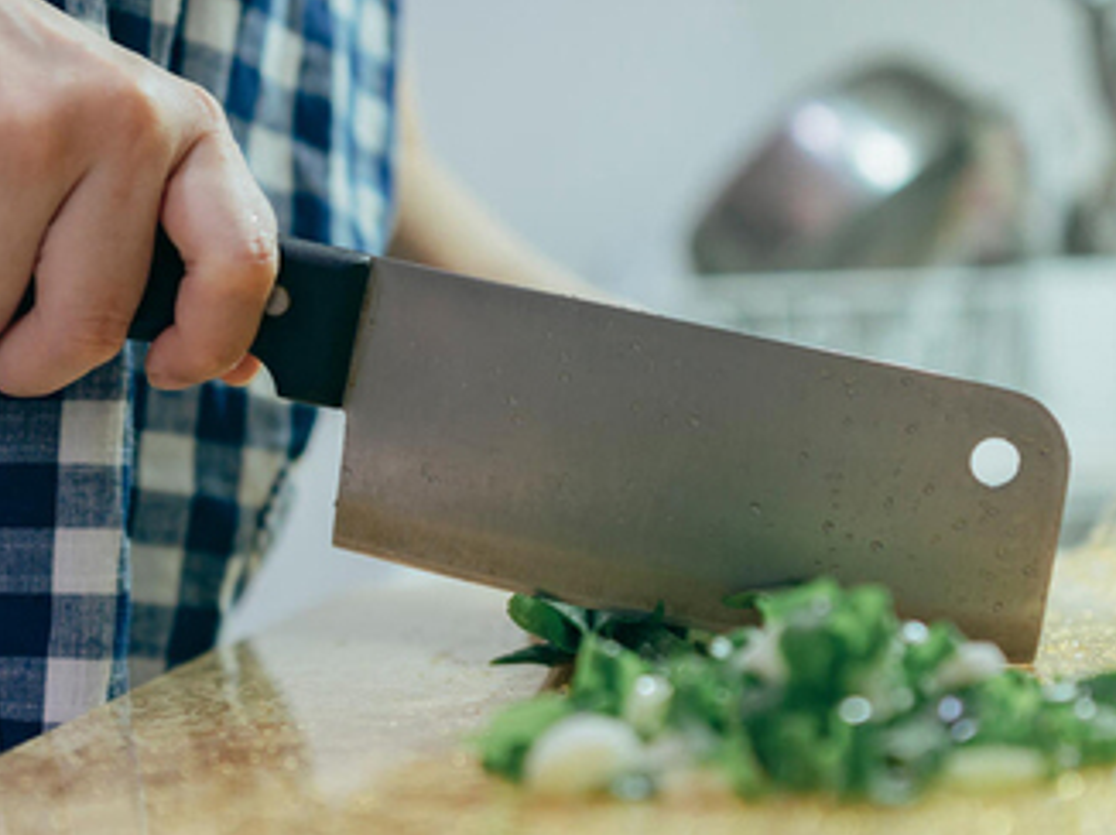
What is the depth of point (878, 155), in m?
1.641
